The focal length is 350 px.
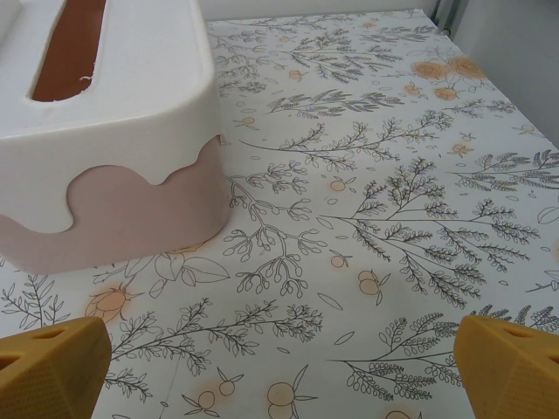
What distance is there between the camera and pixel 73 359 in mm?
80

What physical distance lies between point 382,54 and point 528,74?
0.492 ft

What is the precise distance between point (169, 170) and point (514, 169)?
0.221 metres

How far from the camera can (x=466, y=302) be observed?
0.167 meters

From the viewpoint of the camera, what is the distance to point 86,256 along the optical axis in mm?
167

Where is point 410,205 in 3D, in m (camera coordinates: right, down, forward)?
(0.078, -0.002, 0.207)

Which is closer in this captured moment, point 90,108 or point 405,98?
point 90,108

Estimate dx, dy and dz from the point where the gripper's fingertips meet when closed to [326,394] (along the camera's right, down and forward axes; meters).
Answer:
(0.018, 0.042, 0.047)

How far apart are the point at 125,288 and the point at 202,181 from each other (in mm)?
70

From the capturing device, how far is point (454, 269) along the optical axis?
178mm

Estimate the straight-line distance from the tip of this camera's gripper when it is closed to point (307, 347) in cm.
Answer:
6.6

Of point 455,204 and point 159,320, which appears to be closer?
point 159,320

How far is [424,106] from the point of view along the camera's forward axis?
27.4 cm

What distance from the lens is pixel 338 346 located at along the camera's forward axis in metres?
0.153

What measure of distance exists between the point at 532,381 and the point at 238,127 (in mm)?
224

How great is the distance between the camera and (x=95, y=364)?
0.089m

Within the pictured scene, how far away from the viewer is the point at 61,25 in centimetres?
17.3

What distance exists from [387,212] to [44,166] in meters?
0.169

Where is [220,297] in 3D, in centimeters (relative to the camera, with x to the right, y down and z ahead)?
(-2.9, 4.3, 16.8)

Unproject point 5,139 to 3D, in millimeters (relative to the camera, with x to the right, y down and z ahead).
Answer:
(-92, -23, 114)

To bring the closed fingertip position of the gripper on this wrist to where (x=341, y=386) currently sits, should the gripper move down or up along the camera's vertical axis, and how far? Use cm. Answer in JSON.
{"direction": "down", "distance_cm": 4.0}

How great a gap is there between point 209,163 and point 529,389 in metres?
0.125

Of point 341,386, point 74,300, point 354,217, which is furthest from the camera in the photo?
point 354,217

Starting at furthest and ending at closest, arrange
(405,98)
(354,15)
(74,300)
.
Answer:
(354,15)
(405,98)
(74,300)

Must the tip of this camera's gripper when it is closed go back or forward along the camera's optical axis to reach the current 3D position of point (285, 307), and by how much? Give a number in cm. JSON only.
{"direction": "forward", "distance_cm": 7.1}

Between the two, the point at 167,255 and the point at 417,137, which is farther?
the point at 417,137

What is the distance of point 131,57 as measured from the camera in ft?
0.487
